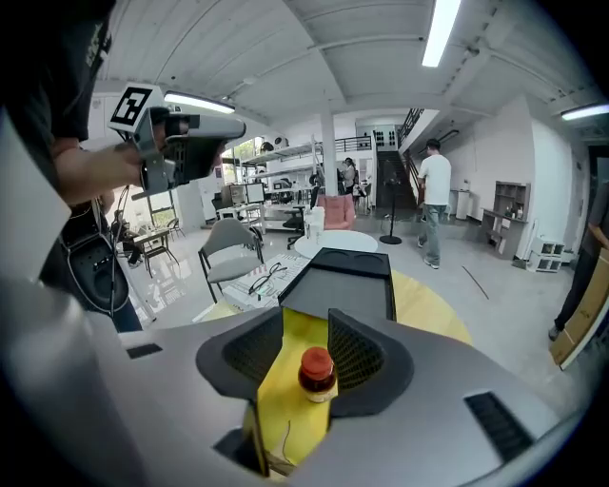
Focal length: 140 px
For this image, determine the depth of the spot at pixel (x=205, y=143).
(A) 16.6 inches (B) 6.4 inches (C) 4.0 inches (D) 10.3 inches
(B) 6.4 inches

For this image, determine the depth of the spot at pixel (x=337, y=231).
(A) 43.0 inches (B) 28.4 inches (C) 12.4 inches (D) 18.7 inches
(A) 43.0 inches

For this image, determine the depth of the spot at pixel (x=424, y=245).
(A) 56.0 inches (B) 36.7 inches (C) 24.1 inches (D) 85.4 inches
(D) 85.4 inches

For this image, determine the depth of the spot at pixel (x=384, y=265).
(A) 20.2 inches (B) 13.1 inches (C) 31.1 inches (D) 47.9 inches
(B) 13.1 inches

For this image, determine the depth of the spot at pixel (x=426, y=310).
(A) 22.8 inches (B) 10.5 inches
(B) 10.5 inches

